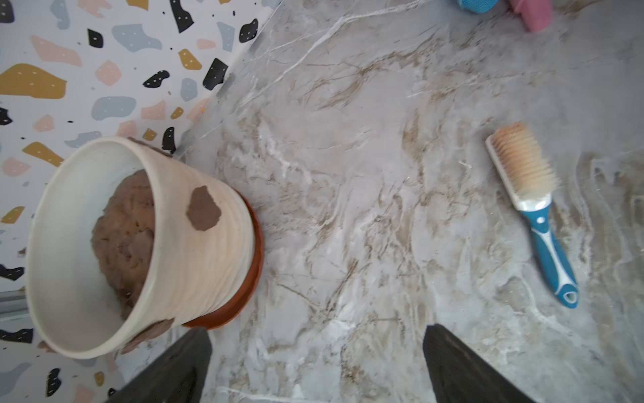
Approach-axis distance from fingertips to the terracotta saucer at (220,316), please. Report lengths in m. 0.173
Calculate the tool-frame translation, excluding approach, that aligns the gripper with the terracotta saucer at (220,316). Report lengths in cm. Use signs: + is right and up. [-14.6, -19.9]
